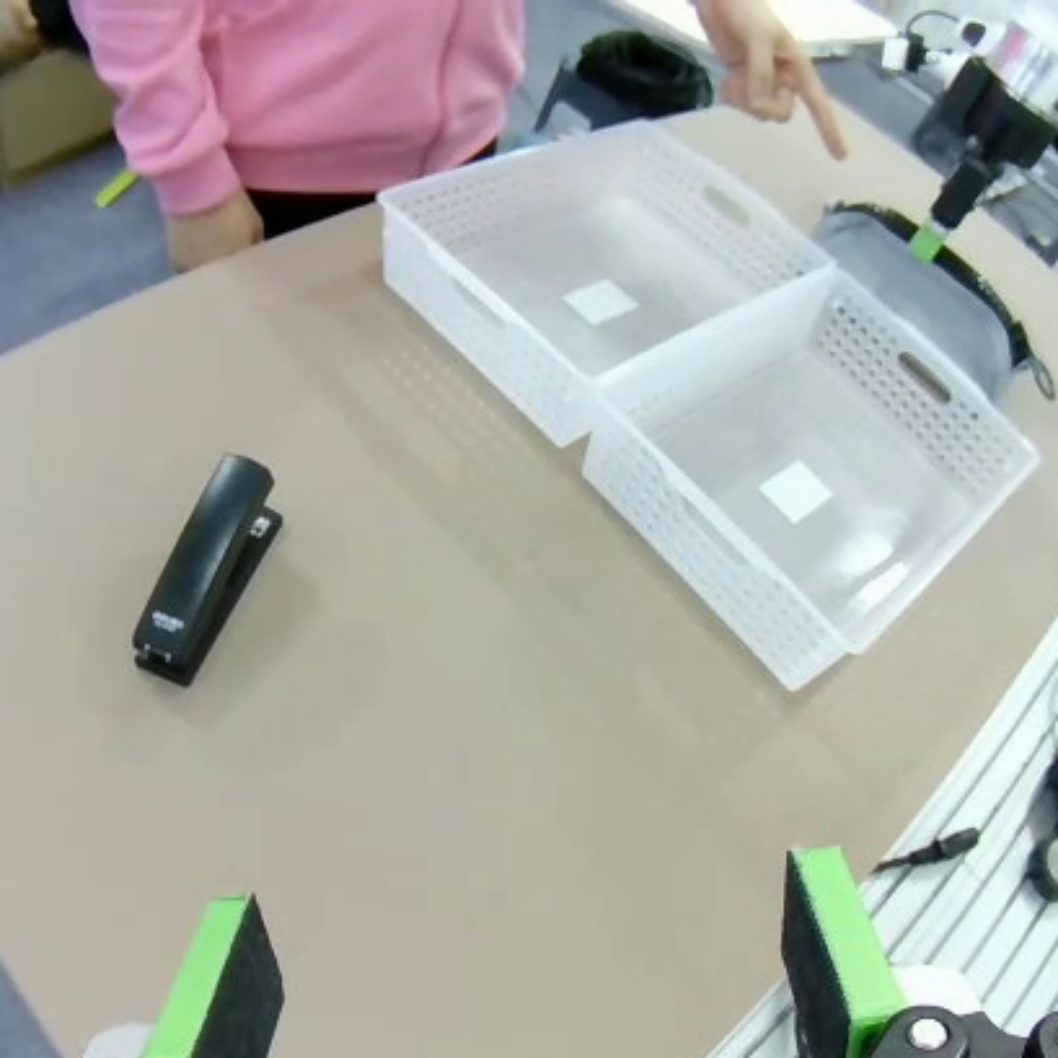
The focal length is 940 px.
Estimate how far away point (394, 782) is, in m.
0.47
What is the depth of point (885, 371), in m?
0.65
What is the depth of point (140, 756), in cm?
45.8
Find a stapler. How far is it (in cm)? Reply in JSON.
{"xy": [208, 567], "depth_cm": 46.2}
